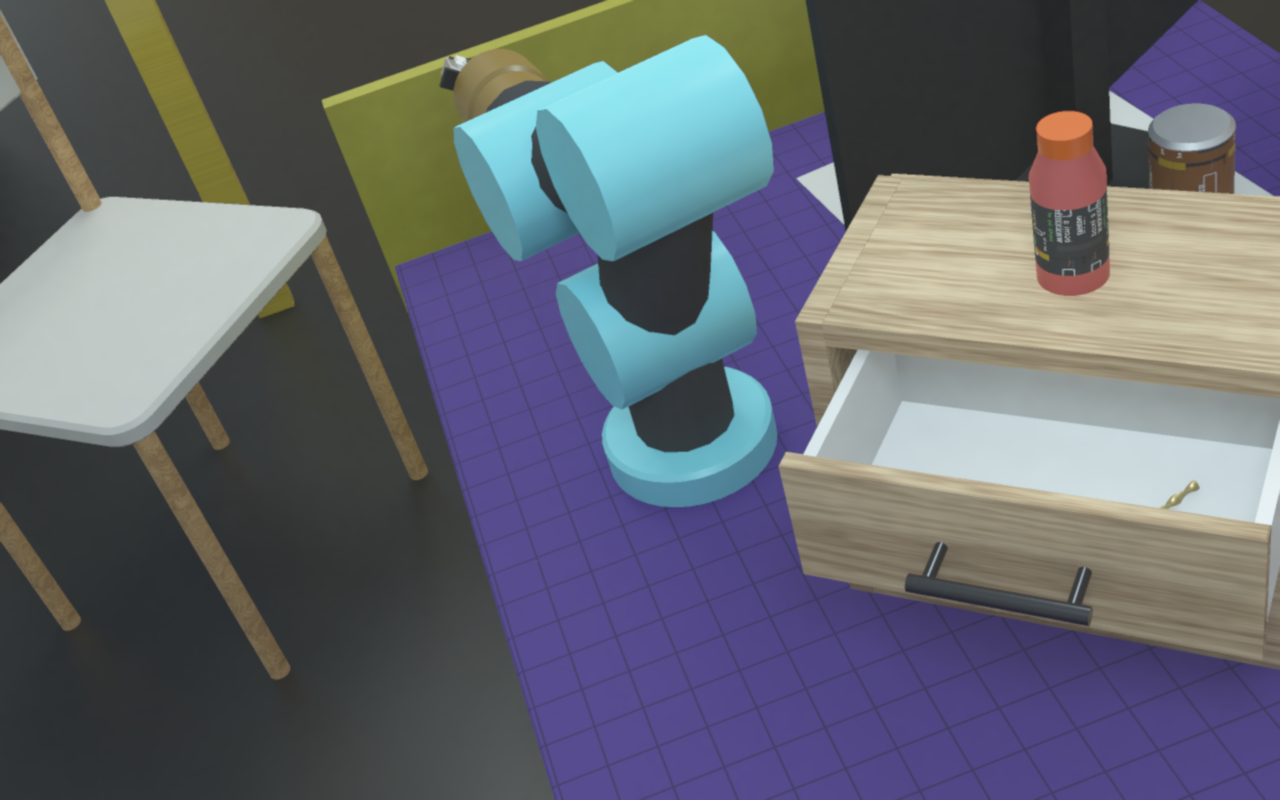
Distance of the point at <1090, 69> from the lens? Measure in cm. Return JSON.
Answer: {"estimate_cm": 129.6}
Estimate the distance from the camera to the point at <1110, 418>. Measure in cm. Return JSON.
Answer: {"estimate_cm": 97.7}
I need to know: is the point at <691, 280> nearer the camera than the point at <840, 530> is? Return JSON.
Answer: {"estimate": false}
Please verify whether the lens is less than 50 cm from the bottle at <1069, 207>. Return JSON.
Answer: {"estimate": false}
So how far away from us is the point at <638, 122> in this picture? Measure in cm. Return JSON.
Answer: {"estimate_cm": 93.6}
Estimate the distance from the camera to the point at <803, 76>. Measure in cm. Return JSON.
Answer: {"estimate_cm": 168.6}
